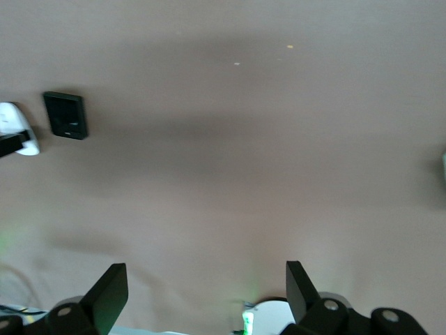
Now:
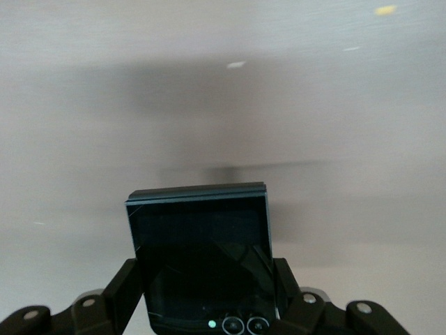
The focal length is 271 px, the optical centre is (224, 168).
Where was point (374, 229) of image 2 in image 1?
[293, 133]
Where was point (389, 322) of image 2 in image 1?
on the gripper
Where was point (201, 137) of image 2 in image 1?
[224, 91]
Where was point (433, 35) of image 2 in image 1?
[308, 56]
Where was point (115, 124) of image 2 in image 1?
[188, 85]
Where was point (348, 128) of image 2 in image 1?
[280, 89]
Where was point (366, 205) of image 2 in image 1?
[289, 122]
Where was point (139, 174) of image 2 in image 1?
[197, 107]
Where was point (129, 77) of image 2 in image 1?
[196, 66]
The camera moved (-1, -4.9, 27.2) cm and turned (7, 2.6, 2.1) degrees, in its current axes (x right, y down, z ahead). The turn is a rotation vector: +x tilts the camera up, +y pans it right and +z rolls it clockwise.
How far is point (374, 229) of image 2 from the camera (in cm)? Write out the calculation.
In image 1: (293, 133)
Lens distortion: small
Without the rotation = (293, 133) rotated by (-7, -2.6, -2.1) degrees = (279, 164)
Parallax in x = 279 − 374 = -95 px
Pixels from centre = 279 − 224 = 55 px
Depth = (focal length × move right − pixels from centre × move ahead) / parallax = (271 × (-1) − 55 × 27.2) / (-95) = (-271 − 1496) / (-95) = -1767 / (-95) = 18.6 cm
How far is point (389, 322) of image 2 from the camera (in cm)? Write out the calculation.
In image 1: it moves with the camera, so can't triangulate
Depth by eye ≈ 9.2 cm
